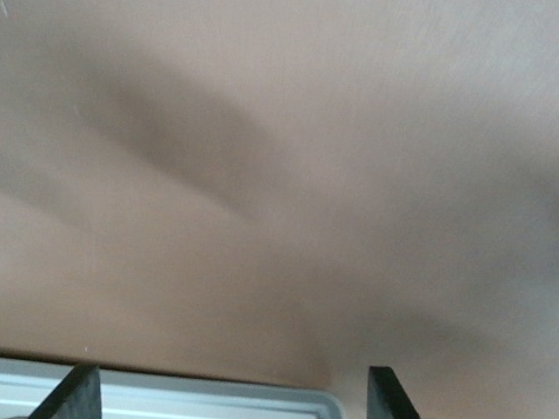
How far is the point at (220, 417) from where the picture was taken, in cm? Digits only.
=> 29.1
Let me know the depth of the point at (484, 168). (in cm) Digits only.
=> 23.2
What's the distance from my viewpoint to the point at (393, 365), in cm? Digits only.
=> 30.9
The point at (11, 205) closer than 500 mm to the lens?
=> yes
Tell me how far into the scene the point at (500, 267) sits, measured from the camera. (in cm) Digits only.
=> 26.7
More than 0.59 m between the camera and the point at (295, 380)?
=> no
